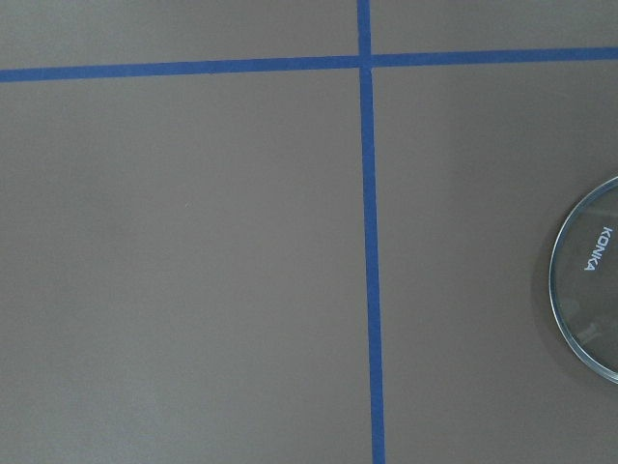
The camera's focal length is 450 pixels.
Query: Work out how far the point at (236,300) is from the point at (483,336). I need it in inches. Leave out the unit.
Result: 7.9
Query: is the camera less than 6 inches away from the point at (284,293)
Result: no
Query: I want to know how far the point at (186,175) is from the point at (365,159). I need it in inches. Leave out the unit.
Result: 5.7
Query: How far off is the point at (284,293) from the point at (615,421), in inches? Leave out the unit.
Result: 11.3
Query: What's the camera depth reading for the point at (186,175), in inches? Leave out the unit.
Result: 14.2
Query: What's the depth to the point at (483,336), in inches? Leave out the unit.
Result: 14.1
